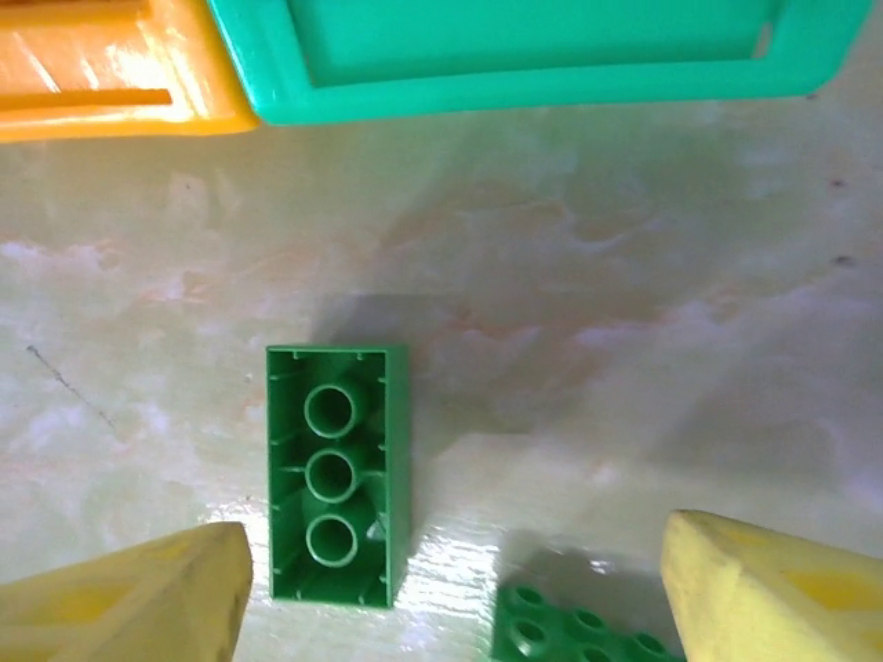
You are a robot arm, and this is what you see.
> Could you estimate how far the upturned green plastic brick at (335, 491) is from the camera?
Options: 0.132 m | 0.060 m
0.132 m
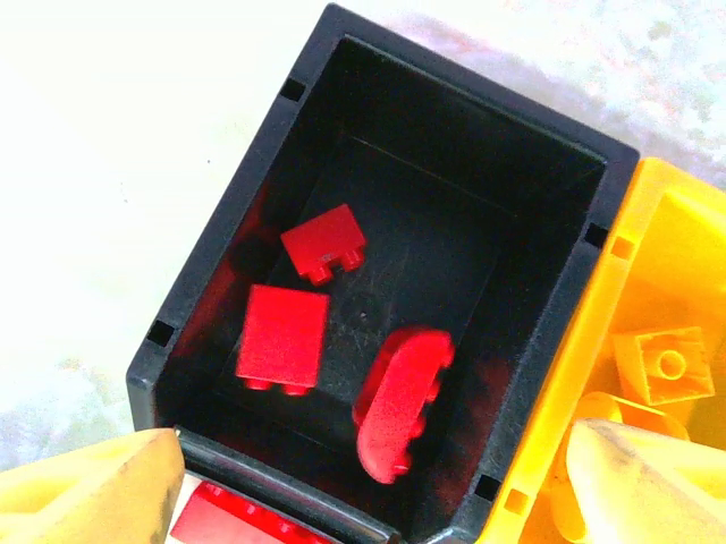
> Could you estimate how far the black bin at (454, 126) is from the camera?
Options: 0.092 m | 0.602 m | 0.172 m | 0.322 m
0.172 m
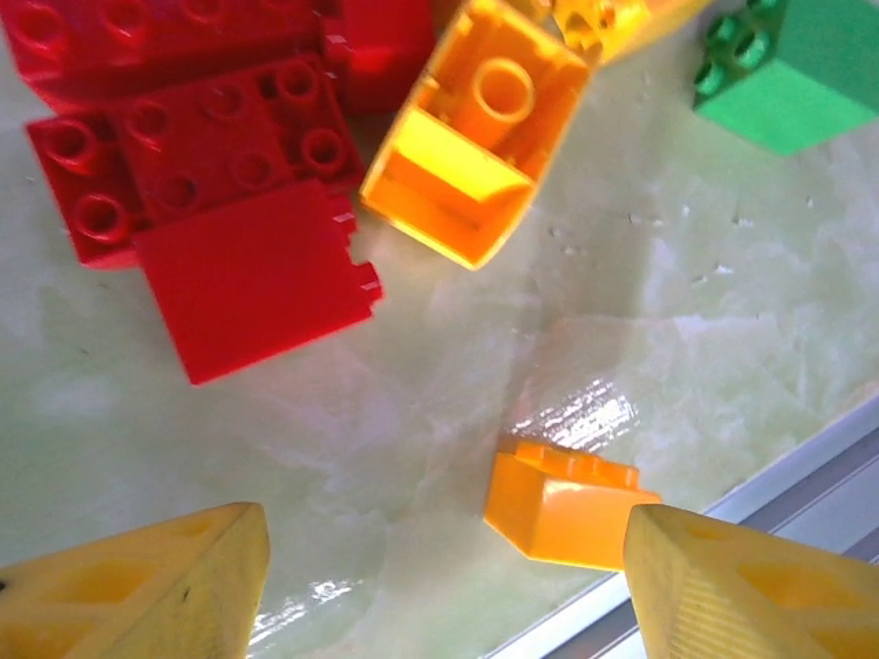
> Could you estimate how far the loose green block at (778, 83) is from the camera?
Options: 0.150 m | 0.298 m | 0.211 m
0.150 m
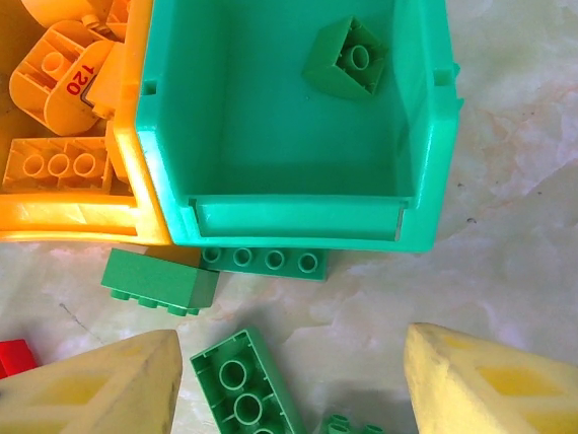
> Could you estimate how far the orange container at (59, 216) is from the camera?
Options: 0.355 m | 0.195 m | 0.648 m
0.195 m
